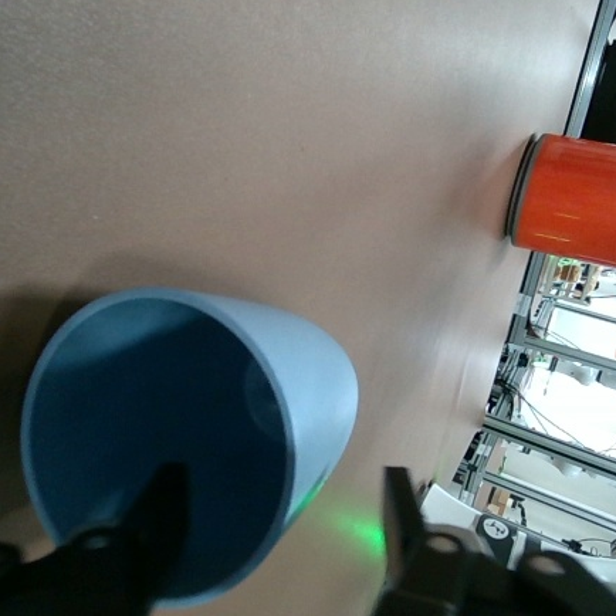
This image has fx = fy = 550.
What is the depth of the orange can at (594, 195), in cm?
80.4
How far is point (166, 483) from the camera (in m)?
0.14
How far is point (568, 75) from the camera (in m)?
1.05
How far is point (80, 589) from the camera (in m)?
0.09
